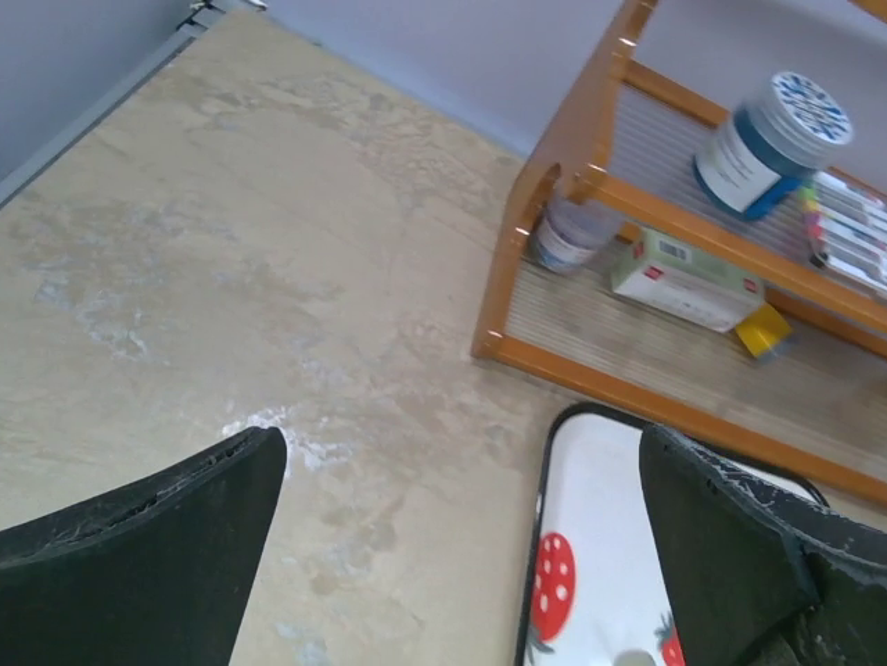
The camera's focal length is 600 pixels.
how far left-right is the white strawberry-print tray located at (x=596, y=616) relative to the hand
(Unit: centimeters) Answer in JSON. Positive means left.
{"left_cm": -7.7}

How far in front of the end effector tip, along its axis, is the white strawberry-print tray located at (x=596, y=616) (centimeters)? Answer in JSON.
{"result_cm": 4.2}

